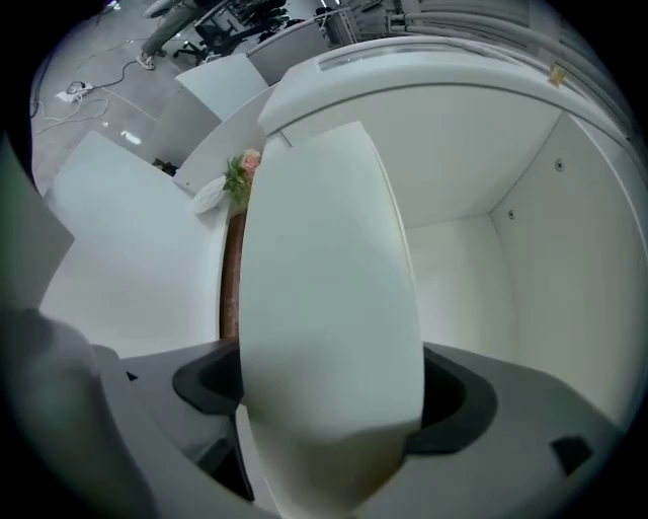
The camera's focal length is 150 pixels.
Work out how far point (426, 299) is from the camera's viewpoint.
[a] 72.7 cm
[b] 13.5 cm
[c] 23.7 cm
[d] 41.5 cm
[c]
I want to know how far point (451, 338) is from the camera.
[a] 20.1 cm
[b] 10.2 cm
[a]
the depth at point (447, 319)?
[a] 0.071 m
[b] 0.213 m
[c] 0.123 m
[b]
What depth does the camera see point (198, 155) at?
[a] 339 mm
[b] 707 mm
[a]
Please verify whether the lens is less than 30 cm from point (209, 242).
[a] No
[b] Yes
[a]
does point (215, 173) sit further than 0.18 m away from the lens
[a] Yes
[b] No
[a]
